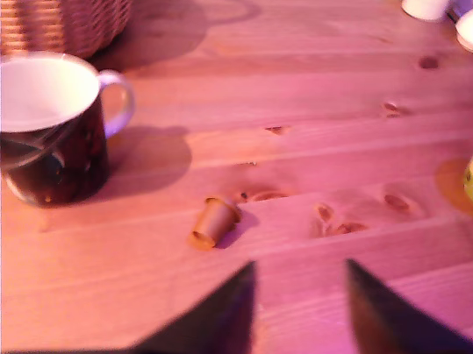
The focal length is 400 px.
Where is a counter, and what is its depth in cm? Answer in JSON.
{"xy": [350, 138], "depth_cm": 39.2}
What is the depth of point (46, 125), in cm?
23.6
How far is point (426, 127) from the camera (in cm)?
42.1
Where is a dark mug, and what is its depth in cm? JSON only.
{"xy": [53, 129], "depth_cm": 23.9}
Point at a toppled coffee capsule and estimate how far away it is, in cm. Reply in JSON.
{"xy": [215, 221], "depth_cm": 28.1}
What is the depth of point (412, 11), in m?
0.612
